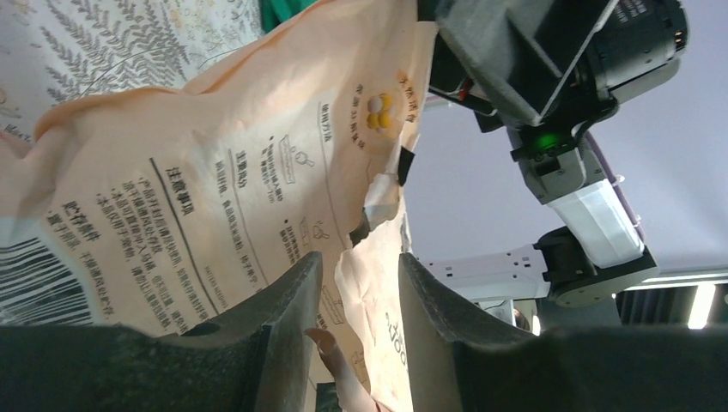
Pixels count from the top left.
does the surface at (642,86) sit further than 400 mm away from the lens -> no
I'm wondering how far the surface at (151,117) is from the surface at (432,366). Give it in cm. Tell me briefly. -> The surface at (151,117) lies at a distance from the surface at (432,366) of about 12.3 cm.
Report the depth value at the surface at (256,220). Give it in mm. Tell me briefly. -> The range from the camera to the surface at (256,220) is 162 mm.
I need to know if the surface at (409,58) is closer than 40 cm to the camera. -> yes
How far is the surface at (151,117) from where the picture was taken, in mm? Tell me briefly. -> Seen from the camera, the surface at (151,117) lies at a depth of 130 mm.
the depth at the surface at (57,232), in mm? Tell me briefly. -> The depth of the surface at (57,232) is 117 mm.
